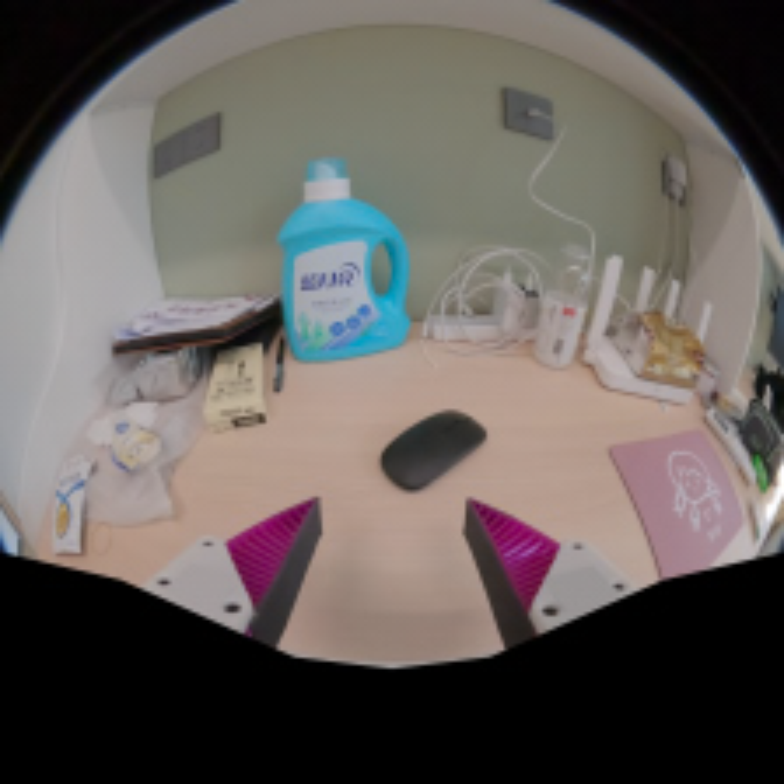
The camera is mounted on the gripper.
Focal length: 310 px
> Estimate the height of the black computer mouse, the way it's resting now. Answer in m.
approximately 0.025 m
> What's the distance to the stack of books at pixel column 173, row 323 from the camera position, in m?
approximately 0.394 m
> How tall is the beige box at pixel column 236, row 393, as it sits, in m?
approximately 0.033 m
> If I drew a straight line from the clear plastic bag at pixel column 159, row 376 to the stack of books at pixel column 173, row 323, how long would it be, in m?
approximately 0.118 m
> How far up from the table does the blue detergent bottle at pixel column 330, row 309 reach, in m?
approximately 0.258 m
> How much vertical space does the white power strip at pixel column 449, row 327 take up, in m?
approximately 0.032 m
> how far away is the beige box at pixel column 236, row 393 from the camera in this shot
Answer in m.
approximately 0.322 m
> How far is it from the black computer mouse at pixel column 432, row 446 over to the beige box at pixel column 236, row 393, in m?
approximately 0.227 m
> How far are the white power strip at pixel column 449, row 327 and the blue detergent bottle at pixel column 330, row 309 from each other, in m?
approximately 0.186 m
